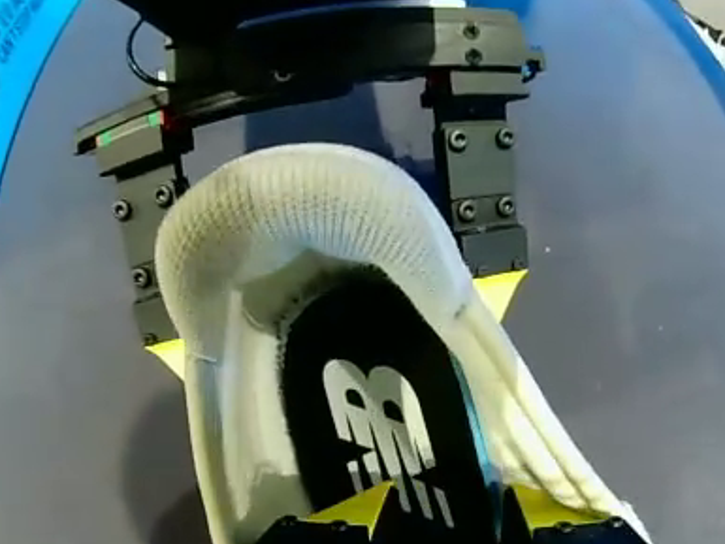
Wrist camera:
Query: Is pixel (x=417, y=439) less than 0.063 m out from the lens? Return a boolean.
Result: False
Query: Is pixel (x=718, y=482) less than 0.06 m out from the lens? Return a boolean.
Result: False
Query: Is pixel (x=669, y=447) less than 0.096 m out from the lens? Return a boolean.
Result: False
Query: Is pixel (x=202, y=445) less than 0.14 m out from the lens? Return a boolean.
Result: True
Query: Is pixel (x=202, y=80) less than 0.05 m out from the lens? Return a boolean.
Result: False
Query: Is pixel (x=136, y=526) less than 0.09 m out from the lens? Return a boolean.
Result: False
